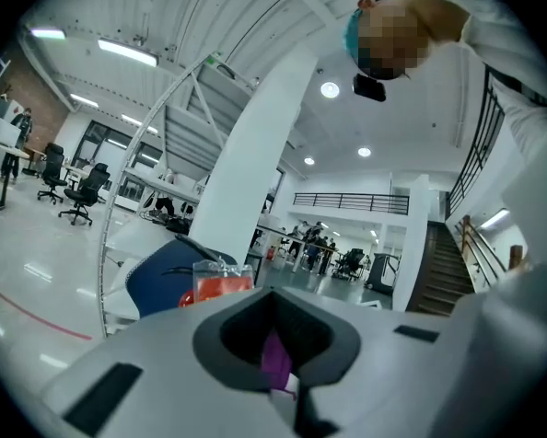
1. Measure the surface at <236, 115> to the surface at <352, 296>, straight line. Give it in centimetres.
317.6 centimetres
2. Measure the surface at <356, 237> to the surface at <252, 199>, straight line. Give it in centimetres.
627.8 centimetres
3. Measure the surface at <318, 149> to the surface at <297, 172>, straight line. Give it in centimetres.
189.9 centimetres
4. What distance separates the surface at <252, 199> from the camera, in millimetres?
633 millimetres
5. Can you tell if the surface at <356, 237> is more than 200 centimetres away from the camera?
yes
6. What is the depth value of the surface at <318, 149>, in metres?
5.598 metres
